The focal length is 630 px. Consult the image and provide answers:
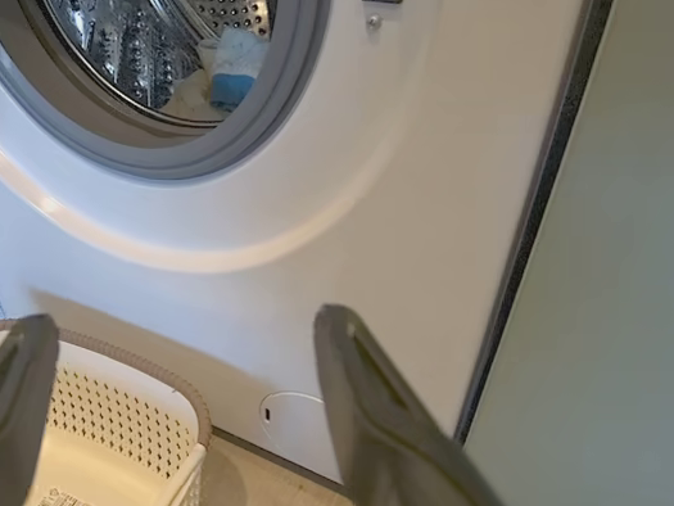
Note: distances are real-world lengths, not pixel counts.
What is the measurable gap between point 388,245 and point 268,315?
0.443 feet

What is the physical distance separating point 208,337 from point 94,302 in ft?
0.46

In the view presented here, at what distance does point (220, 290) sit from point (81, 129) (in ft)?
0.59

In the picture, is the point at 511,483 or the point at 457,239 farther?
the point at 511,483

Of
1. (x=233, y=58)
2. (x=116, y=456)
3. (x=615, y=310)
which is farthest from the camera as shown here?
(x=233, y=58)

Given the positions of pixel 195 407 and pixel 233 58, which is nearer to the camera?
pixel 195 407

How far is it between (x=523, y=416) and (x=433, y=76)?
0.26m

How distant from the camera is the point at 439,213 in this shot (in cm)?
40.3

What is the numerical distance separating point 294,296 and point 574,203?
20.6 centimetres

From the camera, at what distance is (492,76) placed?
1.127ft

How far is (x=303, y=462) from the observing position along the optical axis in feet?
2.06

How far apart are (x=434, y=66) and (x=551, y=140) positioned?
2.78 inches

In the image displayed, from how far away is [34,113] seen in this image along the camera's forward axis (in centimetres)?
50.5

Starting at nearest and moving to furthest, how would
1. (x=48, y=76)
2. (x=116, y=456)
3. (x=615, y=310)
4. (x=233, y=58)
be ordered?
1. (x=615, y=310)
2. (x=48, y=76)
3. (x=116, y=456)
4. (x=233, y=58)

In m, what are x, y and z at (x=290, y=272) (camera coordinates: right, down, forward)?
(-0.035, 0.015, 0.478)

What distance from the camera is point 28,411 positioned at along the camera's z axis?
0.258 ft

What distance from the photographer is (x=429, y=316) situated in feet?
1.49

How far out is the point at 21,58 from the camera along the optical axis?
19.30 inches

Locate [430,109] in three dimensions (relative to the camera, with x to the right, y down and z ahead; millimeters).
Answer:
(49, -79, 366)

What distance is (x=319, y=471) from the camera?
2.043 feet

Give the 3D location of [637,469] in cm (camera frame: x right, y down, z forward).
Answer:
(19.5, 14.4, 47.0)

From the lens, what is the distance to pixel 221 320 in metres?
0.55
